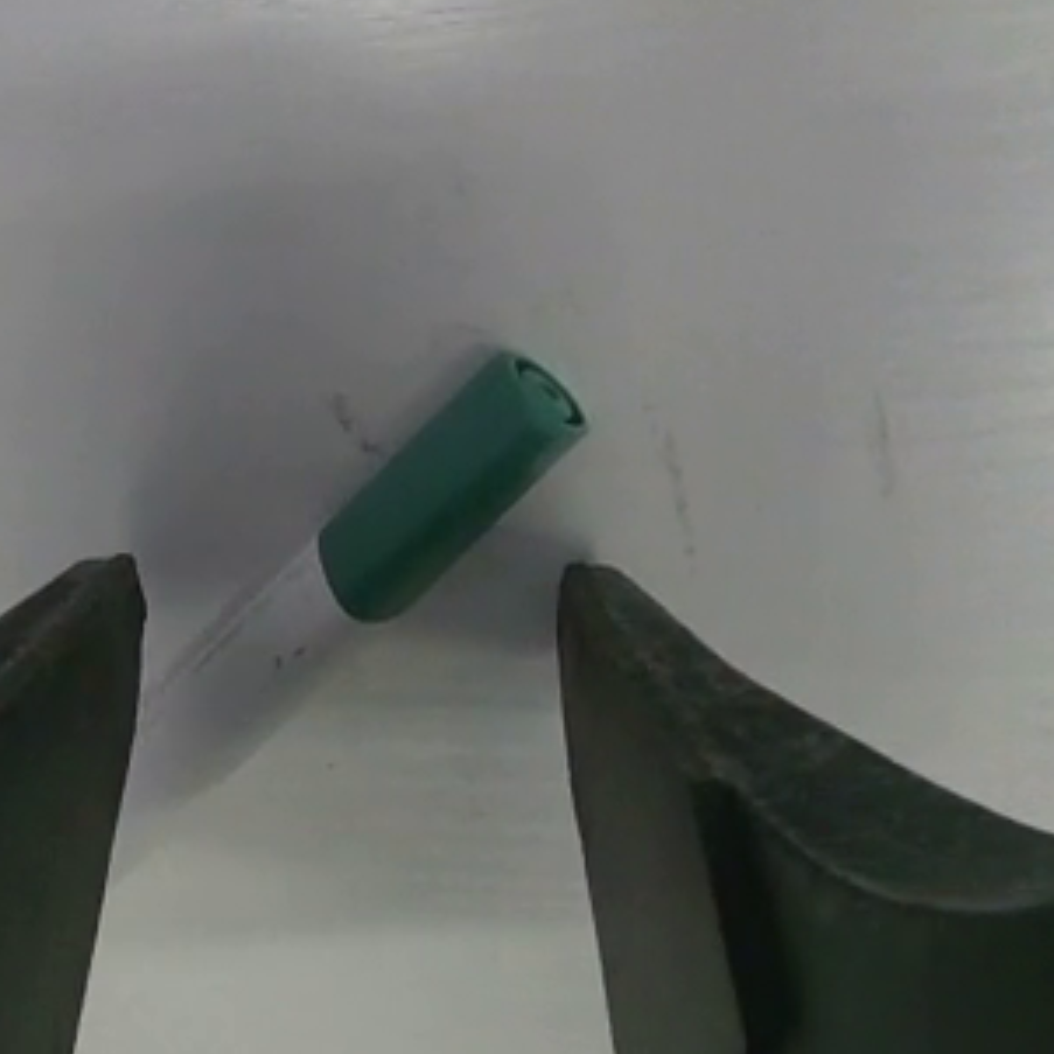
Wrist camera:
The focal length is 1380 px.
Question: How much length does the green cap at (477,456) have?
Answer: 0.03m

